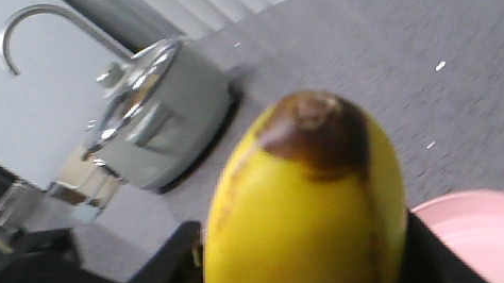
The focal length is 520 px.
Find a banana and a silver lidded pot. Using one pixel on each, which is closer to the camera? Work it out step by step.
Banana: at (304, 222), depth ≈ 8.2 cm
Silver lidded pot: at (154, 120), depth ≈ 78.5 cm
Depths: 8.2 < 78.5
Closer to the camera: banana
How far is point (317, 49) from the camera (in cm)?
79.4
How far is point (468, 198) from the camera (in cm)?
37.0
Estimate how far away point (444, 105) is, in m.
0.493
